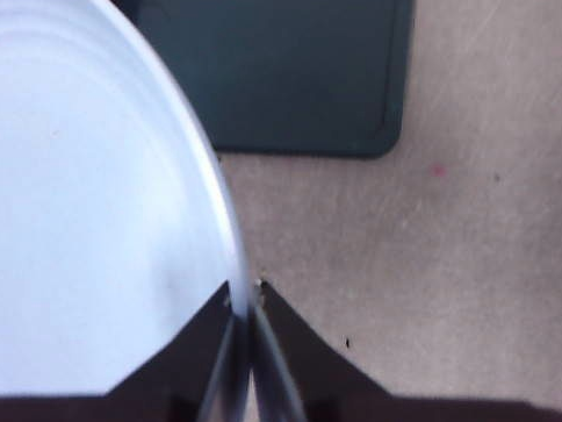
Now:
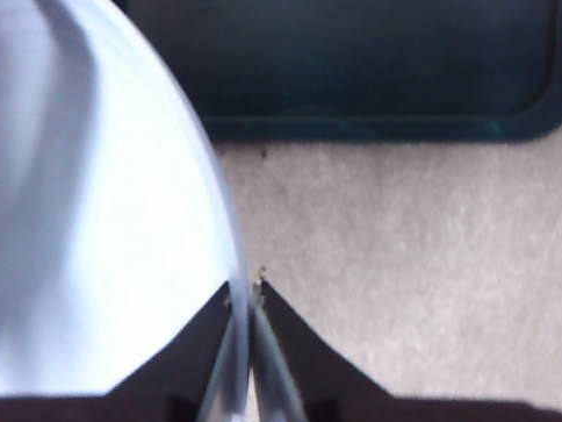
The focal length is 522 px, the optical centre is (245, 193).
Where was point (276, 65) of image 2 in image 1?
[233, 108]
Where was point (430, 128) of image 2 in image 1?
[319, 147]
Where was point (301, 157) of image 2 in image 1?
[242, 161]
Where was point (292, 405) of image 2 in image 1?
on the gripper
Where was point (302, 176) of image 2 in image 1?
[242, 171]
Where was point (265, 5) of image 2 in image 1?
[230, 76]
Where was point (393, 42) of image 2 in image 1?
[302, 102]
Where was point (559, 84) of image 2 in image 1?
[384, 129]
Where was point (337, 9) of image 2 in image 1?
[272, 83]
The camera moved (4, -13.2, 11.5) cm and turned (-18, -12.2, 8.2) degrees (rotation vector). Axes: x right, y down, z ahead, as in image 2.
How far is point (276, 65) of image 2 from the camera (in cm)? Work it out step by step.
Same point in image 1: (233, 108)
Lens distortion: small
Without the rotation = (233, 108) rotated by (18, 12.2, -8.2) degrees = (324, -84)
Shift in y = -84 - 65 = -149 px
Pixels from centre = -84 - 193 = -277 px
Depth = (focal length * move down - pixels from centre * move ahead) / shift = (522 * (-13.2) - (-277) * 11.5) / (-149) = (-6890.4 - (-3185.5)) / (-149) = -3704.9 / (-149) = 24.9 cm
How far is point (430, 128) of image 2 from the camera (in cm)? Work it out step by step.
Same point in image 1: (319, 147)
Lens distortion: small
Without the rotation = (319, 147) rotated by (18, 12.2, -8.2) degrees = (429, -58)
Shift in y = -58 - 128 = -186 px
Pixels from centre = -58 - 193 = -251 px
Depth = (focal length * move down - pixels from centre * move ahead) / shift = (522 * (-13.2) - (-251) * 11.5) / (-186) = (-6890.4 - (-2886.5)) / (-186) = -4003.9 / (-186) = 21.5 cm
